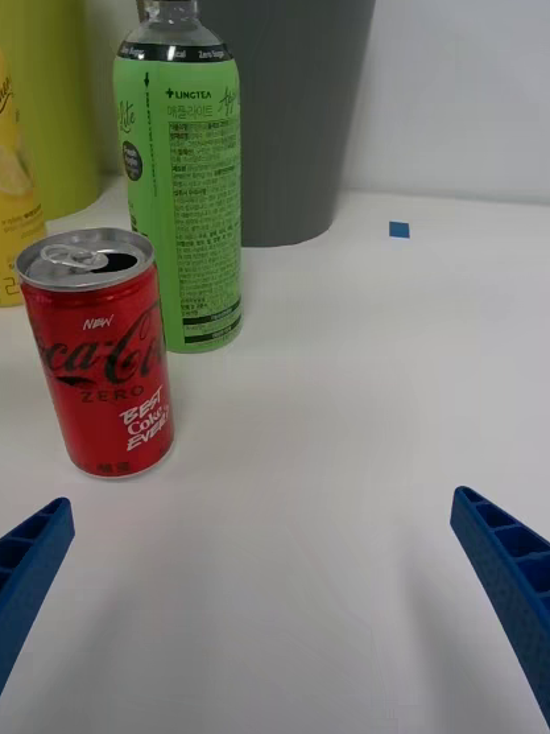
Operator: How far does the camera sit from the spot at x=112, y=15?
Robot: 50.0 cm
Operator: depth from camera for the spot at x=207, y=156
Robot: 25.5 cm
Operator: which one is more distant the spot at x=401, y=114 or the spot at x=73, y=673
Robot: the spot at x=401, y=114
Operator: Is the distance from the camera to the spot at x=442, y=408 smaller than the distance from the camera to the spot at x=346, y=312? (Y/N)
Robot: Y
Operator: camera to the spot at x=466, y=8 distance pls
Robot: 48.1 cm
